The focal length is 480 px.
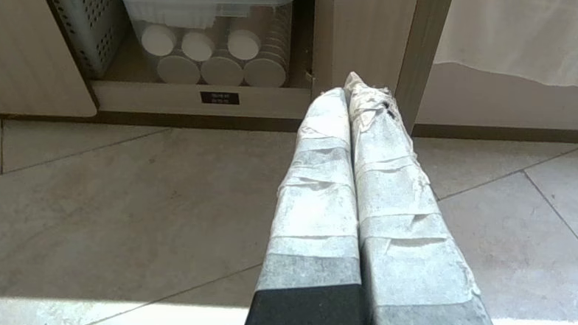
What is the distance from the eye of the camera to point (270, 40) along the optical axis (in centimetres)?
80.8

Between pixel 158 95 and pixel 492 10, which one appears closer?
pixel 492 10

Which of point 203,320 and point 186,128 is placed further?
point 186,128

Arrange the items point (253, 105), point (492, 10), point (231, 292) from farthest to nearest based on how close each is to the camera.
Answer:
point (253, 105) → point (231, 292) → point (492, 10)

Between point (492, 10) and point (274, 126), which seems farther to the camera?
point (274, 126)

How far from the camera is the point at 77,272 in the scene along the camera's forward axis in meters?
0.794

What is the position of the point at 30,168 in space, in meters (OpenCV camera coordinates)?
(-0.486, 0.010, 0.914)

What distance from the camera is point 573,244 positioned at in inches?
31.55

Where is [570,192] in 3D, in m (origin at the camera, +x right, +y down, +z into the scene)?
(0.523, 0.056, 0.861)

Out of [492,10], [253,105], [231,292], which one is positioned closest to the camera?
[492,10]

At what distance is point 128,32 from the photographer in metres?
0.982

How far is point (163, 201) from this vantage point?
0.871 meters

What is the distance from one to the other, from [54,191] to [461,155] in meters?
0.767

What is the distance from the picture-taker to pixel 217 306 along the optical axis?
76.0 centimetres

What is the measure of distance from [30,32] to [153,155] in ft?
0.987

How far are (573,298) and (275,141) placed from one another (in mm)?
580

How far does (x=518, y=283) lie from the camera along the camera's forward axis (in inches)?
30.18

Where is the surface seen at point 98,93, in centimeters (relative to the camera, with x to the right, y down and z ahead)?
(-35.7, -13.1, 89.6)

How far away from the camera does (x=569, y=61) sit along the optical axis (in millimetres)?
732

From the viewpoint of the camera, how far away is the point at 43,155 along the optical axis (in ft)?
3.054

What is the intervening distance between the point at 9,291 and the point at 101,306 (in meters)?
0.152

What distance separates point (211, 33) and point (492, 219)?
1.936 ft

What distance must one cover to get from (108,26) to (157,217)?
0.380m
